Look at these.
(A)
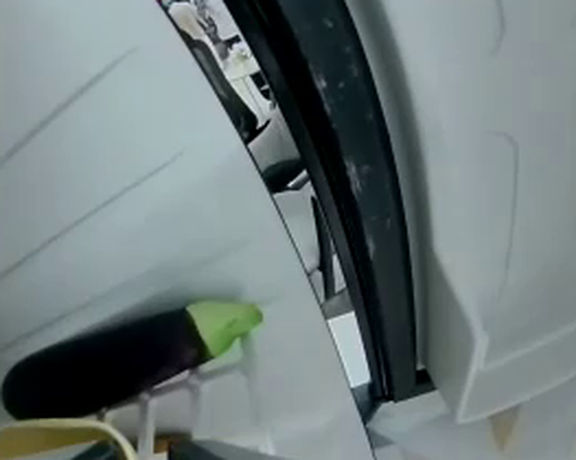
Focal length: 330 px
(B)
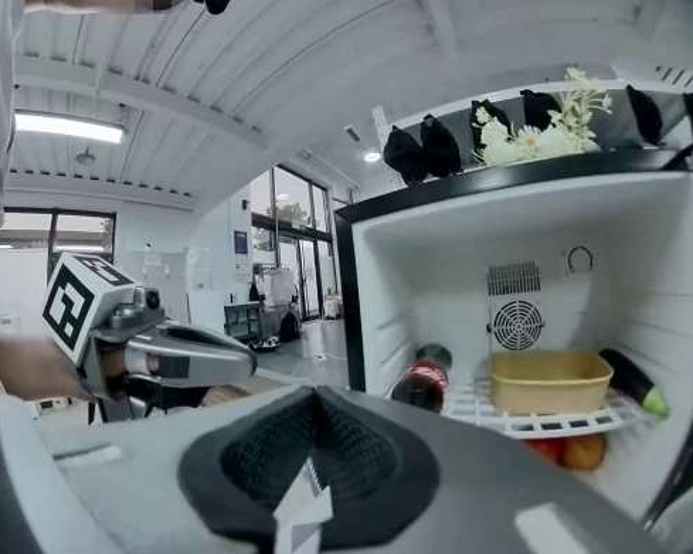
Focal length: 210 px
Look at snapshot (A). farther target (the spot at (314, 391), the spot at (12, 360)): the spot at (314, 391)
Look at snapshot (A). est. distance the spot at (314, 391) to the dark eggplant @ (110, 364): 15.9cm
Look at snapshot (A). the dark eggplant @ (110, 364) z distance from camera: 13.7cm
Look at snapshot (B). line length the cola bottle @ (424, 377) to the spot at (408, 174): 79.4cm
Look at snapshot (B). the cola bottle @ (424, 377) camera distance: 24.2cm
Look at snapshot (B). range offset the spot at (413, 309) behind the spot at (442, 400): 15.2cm
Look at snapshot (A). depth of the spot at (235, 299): 17.5cm
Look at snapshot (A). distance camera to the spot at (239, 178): 14.1cm
